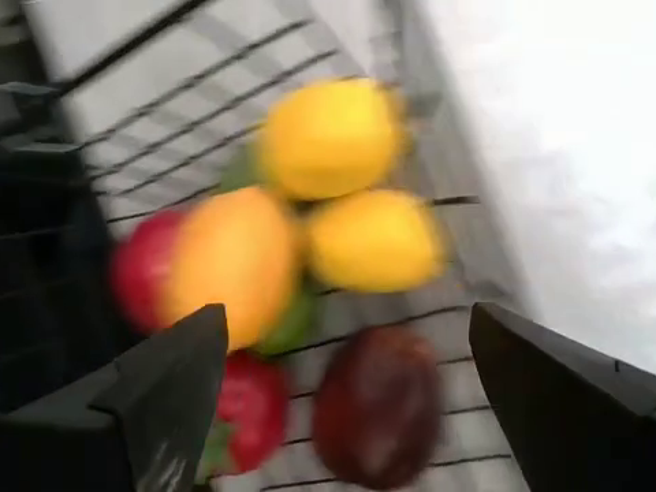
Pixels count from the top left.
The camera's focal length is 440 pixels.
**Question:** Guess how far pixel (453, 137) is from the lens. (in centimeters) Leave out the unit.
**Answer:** 23.7

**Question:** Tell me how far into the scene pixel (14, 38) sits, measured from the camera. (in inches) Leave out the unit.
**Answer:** 13.5

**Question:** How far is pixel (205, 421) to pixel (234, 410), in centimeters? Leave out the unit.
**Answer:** 14.6

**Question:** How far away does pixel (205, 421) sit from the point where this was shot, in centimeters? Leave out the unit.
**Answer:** 9.0

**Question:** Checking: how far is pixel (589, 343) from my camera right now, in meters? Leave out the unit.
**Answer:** 0.228

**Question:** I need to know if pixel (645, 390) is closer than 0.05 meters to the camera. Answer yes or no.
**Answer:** No

